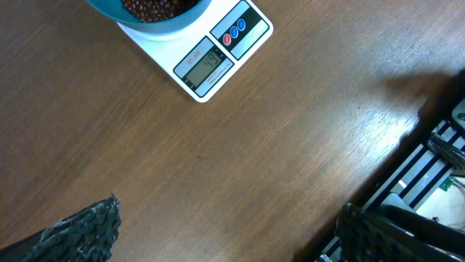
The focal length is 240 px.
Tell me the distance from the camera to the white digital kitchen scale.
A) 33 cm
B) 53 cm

A)

